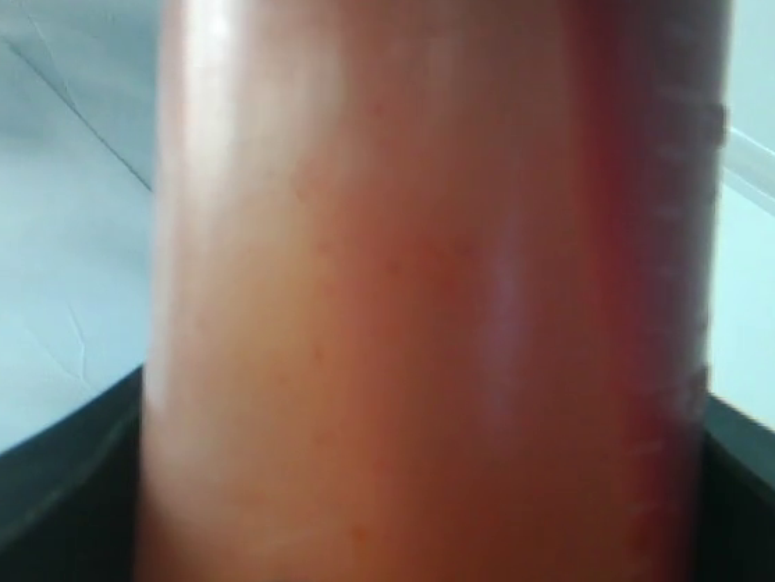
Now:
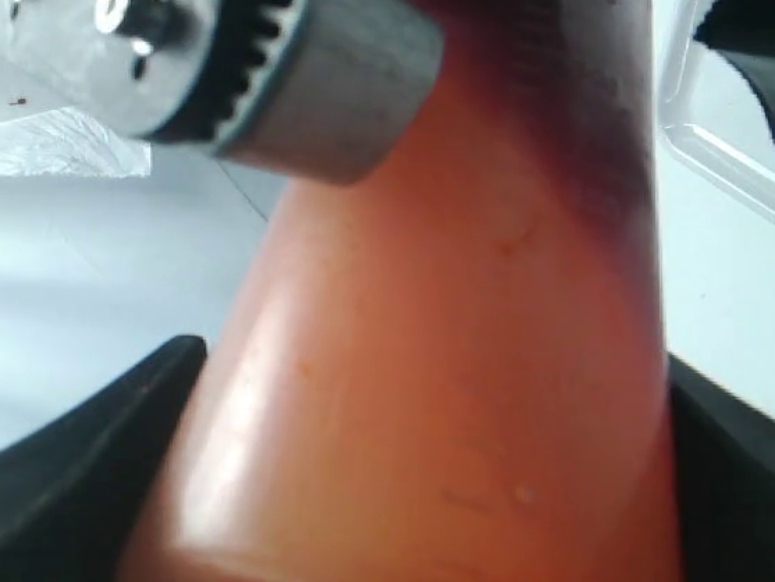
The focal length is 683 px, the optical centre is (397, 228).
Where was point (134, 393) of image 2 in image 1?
on the gripper
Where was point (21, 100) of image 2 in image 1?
out of view
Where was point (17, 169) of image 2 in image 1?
out of view
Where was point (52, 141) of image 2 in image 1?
out of view
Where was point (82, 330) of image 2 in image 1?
out of view
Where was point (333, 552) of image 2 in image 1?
out of view
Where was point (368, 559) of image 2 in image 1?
out of view
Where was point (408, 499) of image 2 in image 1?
out of view
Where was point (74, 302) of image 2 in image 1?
out of view
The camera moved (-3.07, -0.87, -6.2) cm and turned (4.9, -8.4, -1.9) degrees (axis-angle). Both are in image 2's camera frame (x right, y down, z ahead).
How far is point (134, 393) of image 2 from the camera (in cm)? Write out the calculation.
Same point in image 1: it moves with the camera, so can't triangulate
Estimated depth ≈ 9.6 cm
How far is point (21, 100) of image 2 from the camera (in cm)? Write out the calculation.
Same point in image 1: out of view, so can't triangulate
Estimated depth ≈ 100.5 cm
